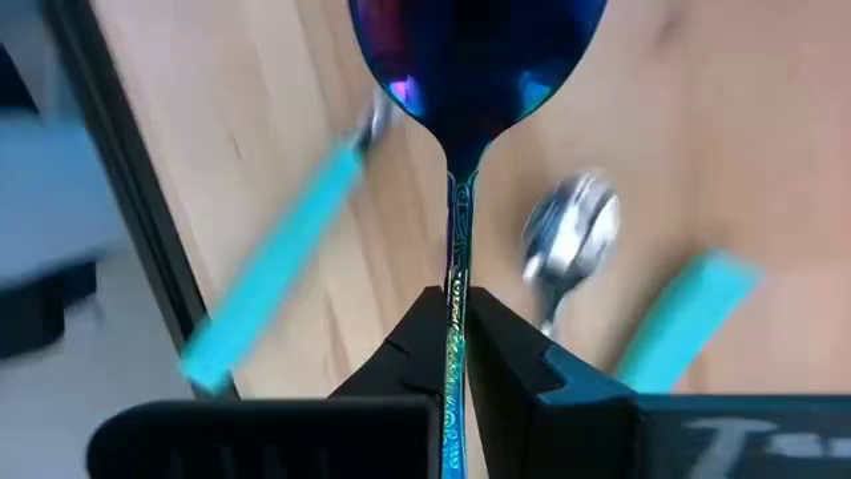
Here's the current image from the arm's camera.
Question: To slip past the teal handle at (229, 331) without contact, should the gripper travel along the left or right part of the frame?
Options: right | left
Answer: right

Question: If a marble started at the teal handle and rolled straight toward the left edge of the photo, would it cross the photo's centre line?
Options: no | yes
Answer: no

